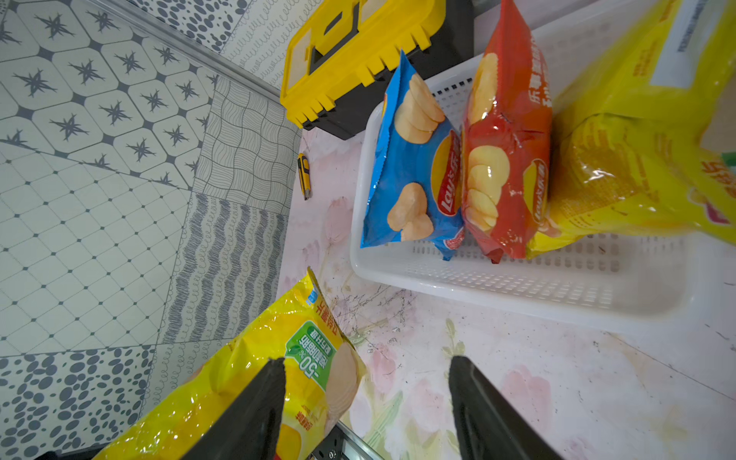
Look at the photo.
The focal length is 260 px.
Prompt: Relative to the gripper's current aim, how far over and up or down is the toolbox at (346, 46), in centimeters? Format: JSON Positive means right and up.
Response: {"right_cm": -3.1, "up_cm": 13.8}

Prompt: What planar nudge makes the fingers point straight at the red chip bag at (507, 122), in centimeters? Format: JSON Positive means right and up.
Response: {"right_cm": 9.7, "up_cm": 6.8}

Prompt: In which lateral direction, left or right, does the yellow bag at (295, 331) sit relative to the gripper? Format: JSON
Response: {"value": "left"}

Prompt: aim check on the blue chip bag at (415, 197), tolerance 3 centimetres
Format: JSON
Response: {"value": false}

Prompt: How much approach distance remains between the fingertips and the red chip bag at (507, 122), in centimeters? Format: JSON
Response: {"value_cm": 12.7}

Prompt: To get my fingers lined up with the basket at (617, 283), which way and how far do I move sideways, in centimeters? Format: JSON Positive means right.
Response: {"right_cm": 25.4}

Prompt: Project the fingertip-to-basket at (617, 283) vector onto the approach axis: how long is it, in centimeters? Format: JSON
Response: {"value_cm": 14.8}

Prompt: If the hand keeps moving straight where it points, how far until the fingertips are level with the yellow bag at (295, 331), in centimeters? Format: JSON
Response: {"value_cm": 8.9}

